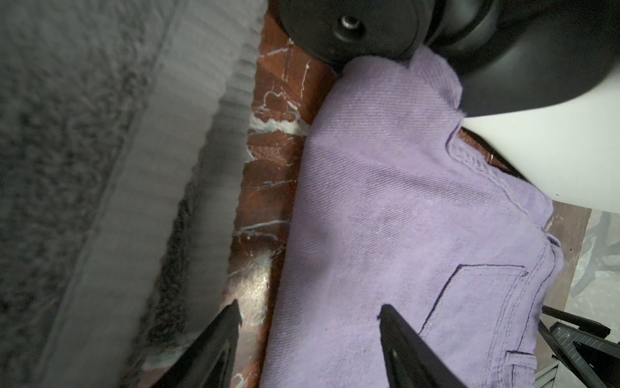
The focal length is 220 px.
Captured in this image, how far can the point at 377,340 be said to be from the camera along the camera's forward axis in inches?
5.50

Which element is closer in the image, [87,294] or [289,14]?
[87,294]

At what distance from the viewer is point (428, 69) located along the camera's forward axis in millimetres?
91

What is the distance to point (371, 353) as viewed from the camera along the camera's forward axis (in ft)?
0.456

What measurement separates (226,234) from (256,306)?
4.3cm

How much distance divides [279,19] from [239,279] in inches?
4.60

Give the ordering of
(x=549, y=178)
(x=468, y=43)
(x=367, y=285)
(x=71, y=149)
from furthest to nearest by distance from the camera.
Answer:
(x=549, y=178) > (x=367, y=285) > (x=468, y=43) > (x=71, y=149)

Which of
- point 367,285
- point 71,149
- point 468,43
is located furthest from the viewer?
point 367,285

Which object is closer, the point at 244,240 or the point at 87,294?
the point at 87,294

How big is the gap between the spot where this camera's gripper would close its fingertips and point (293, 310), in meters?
0.014

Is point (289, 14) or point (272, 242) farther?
point (272, 242)

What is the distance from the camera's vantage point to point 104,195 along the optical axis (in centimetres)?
5.4

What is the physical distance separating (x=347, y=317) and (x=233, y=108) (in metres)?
0.117

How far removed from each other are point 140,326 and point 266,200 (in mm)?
63

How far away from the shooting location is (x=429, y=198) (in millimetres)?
126

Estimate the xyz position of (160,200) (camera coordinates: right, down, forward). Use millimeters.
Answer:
(-43, 2, 62)

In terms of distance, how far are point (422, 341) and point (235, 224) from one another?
0.278ft

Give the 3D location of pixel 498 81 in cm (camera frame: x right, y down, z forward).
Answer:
(7.7, -4.2, 8.8)

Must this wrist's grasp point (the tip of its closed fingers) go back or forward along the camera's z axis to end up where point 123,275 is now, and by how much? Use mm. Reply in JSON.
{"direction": "back", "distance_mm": 35}

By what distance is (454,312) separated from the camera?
0.176 m

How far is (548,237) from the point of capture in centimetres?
23.9

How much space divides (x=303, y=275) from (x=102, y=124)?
8.8 centimetres

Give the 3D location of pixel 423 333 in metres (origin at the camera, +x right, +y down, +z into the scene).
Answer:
(0.085, 0.096, 0.160)

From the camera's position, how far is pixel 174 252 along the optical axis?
3.41 inches

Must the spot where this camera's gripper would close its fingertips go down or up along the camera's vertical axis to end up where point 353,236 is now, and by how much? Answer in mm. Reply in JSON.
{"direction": "up", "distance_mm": 29}

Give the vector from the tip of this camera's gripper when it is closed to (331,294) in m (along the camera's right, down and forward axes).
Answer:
(0.012, -0.001, 0.020)

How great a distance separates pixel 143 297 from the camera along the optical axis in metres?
0.063
